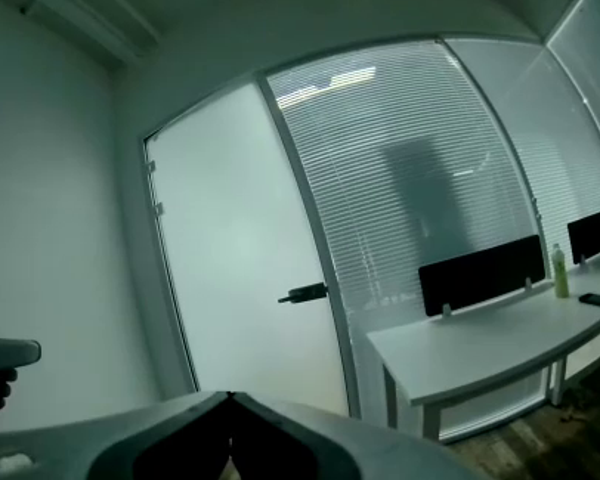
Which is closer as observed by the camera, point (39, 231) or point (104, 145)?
point (39, 231)

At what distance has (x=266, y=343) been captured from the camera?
1.082 metres

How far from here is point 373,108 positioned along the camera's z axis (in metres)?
1.202

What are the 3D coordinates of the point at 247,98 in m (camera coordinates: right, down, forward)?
(-0.273, -0.885, 1.277)

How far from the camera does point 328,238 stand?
1131 mm

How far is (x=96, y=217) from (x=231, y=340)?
1175mm

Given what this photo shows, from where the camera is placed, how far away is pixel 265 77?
127.7 centimetres

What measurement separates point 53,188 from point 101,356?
105.8 centimetres

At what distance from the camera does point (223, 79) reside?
4.265ft

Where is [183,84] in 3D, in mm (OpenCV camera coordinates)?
(-744, -1163, 1341)

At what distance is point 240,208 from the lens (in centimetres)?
119.0

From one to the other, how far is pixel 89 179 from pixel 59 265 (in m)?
0.656

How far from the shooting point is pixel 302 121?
123.2 cm

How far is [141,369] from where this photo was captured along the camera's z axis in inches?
39.45

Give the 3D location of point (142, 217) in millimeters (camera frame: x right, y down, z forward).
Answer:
(-1013, -184, 1236)

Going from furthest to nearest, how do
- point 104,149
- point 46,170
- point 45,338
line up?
point 104,149 → point 46,170 → point 45,338

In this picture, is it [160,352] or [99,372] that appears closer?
[99,372]

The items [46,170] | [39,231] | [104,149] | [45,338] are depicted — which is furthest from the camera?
[104,149]

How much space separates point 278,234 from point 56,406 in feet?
4.748

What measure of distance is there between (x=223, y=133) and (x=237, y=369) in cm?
140.2

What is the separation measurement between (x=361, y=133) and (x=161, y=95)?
1.422 metres

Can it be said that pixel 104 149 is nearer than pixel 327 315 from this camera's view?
No

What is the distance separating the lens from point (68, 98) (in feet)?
3.229
